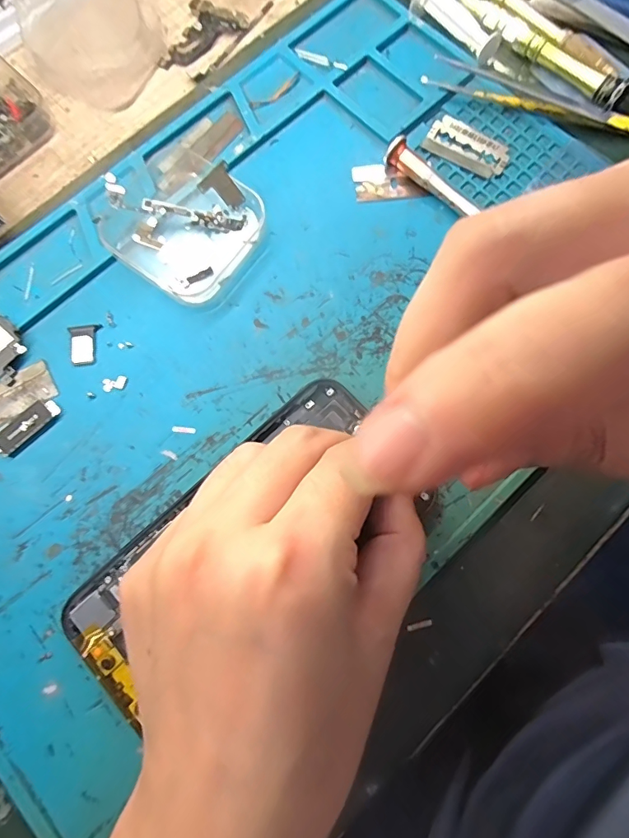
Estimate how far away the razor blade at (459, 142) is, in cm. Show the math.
Opposite edges: (429, 129), (505, 167)
Actual span ≈ 4.4 cm
Apparent span = sqrt((505 - 429)^2 + (167 - 129)^2) = 85 px
Focal length ≈ 460 px
Distance = focal length * actual span / apparent span = 460 * 4.4 / 85 = 23.8 cm
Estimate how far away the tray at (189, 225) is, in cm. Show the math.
Opposite edges: (108, 172), (239, 269)
Actual span ≈ 7.7 cm
Apparent span = sqrt((239 - 108)^2 + (269 - 172)^2) = 163 px
Distance = focal length * actual span / apparent span = 460 * 7.7 / 163 = 21.7 cm
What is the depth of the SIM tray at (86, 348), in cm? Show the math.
Opposite edges: (84, 325), (84, 366)
Actual span ≈ 1.9 cm
Apparent span = 366 - 325 = 41 px
Distance = focal length * actual span / apparent span = 460 * 1.9 / 41 = 21.3 cm
